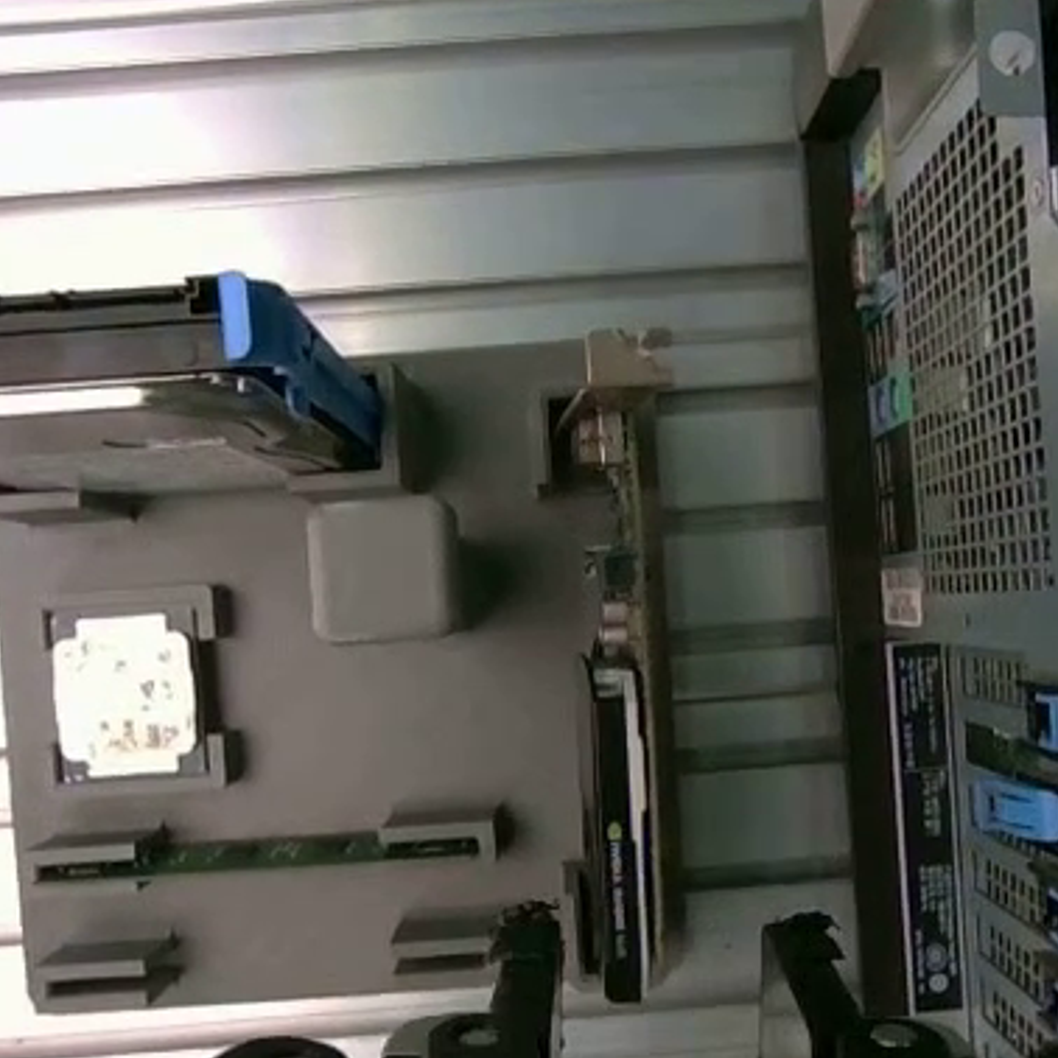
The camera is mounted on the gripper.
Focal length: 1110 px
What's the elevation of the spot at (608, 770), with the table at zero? ~81 mm.
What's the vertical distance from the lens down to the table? ~365 mm.
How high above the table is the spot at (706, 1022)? ~0 mm.
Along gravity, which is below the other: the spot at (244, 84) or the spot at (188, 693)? The spot at (244, 84).
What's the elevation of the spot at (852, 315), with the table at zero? ~19 mm.
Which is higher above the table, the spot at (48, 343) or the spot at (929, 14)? The spot at (48, 343).
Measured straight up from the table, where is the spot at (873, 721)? ~16 mm.
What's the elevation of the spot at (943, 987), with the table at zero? ~19 mm.
